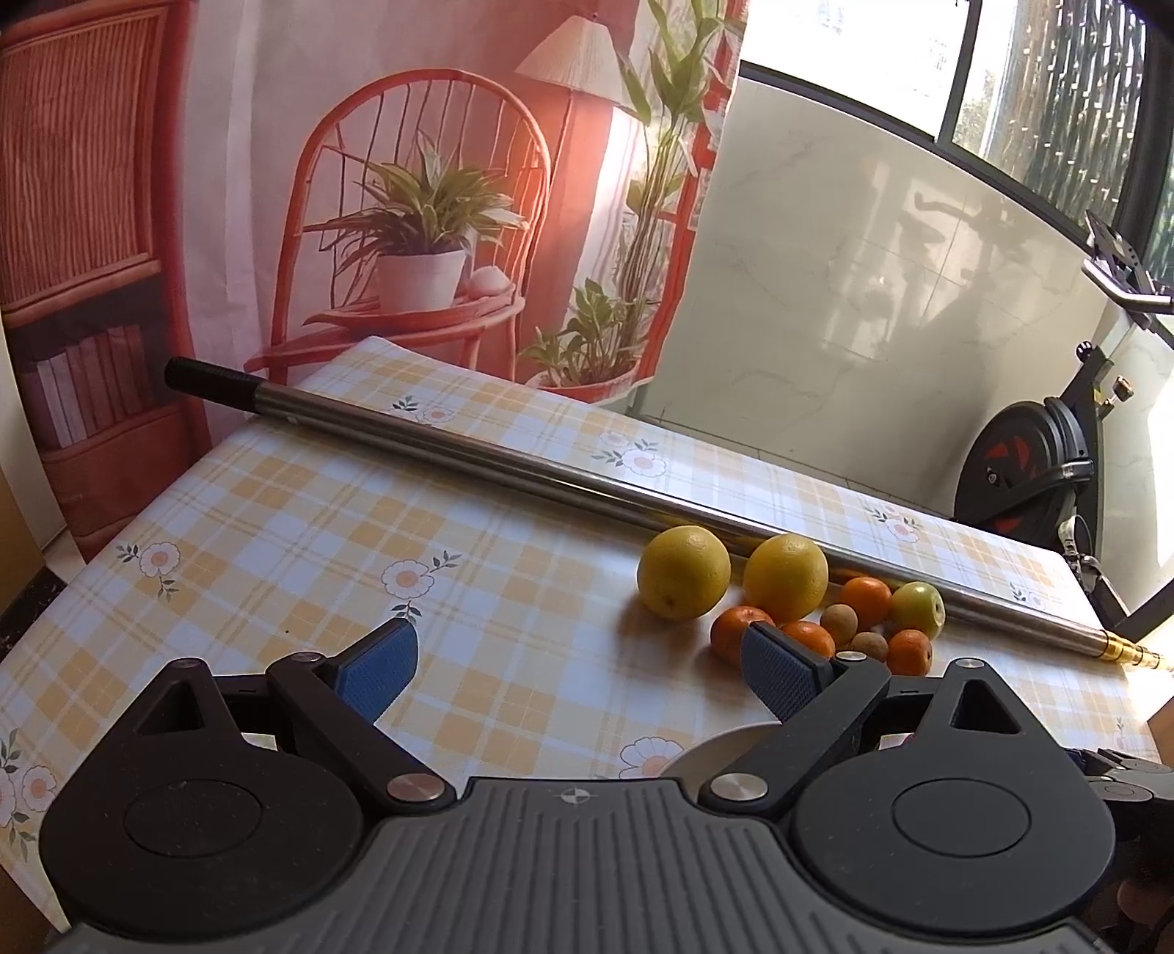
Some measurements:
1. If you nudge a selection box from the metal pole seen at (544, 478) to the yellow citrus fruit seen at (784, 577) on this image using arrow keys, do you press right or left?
Right.
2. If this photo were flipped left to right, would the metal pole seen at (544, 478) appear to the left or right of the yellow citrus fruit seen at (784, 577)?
Right.
